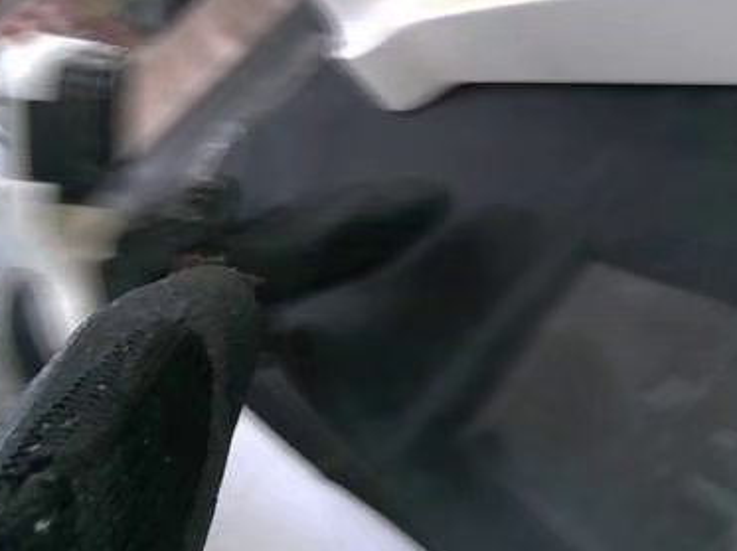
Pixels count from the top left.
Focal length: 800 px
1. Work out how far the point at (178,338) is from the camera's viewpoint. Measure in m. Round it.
I'd say 0.08 m.
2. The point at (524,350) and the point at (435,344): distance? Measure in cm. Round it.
roughly 3 cm
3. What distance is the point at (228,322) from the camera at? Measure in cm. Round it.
Close to 9 cm.
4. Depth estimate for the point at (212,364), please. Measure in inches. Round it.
Estimated at 3 in.
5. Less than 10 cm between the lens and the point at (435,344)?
no
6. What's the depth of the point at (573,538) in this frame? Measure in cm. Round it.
I'd estimate 16 cm.
